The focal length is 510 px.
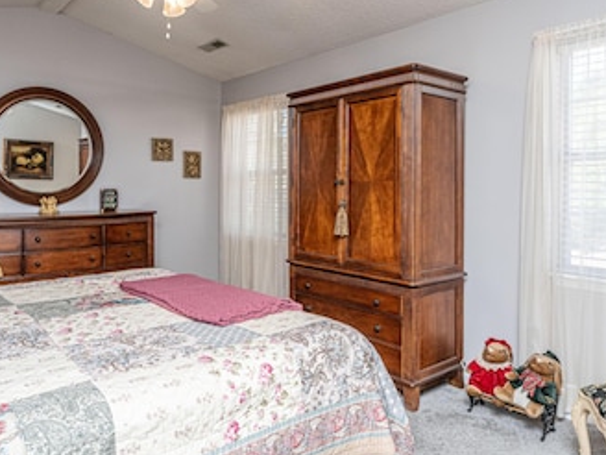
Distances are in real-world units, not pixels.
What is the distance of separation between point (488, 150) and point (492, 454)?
1.82 metres

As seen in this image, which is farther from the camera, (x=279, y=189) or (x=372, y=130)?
(x=279, y=189)

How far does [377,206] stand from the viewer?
3315 millimetres

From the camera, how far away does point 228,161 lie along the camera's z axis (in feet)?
17.4

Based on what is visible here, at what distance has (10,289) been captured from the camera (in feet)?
8.75

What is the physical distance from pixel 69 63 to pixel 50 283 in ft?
8.61

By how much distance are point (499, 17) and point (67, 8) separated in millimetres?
3558

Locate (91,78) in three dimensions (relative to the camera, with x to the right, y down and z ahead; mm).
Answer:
(-2019, -1416, 4651)

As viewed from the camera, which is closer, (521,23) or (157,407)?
(157,407)

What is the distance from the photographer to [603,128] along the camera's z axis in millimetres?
2871

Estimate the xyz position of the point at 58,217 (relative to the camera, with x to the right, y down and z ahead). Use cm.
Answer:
(-203, -9, 407)

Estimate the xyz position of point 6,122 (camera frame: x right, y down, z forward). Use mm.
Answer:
(-2567, -903, 4199)

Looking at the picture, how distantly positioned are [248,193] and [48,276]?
2.01 metres

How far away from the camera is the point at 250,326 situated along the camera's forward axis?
2.11 m

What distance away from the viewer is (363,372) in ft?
6.92

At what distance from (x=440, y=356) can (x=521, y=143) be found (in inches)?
56.7

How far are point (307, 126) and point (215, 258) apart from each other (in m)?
2.40

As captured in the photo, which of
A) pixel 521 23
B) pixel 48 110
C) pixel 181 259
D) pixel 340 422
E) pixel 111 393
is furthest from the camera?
pixel 181 259

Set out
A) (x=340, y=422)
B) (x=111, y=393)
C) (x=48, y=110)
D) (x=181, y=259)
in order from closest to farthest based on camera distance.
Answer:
1. (x=111, y=393)
2. (x=340, y=422)
3. (x=48, y=110)
4. (x=181, y=259)

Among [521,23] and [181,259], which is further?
[181,259]

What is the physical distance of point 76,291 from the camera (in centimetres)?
264

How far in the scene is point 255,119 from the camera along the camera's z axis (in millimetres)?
4989

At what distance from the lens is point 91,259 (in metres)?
4.23
